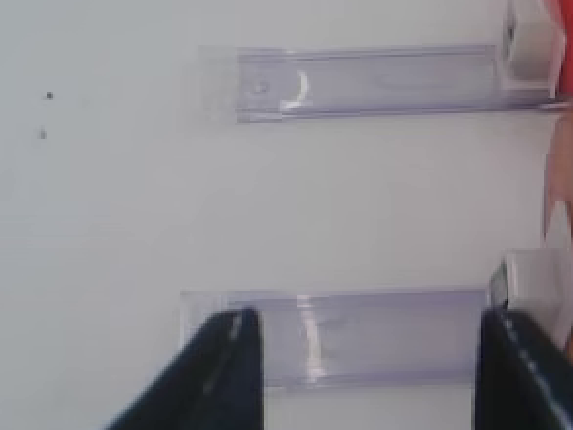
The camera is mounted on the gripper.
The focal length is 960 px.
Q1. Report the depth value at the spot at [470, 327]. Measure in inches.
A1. 13 in

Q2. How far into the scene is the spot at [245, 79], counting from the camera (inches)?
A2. 16 in

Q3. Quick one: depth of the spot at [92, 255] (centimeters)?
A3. 36 cm

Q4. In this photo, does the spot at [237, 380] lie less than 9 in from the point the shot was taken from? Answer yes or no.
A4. Yes

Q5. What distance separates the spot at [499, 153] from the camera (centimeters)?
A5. 37 cm

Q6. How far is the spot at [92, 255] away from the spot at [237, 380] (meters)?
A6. 0.27 m

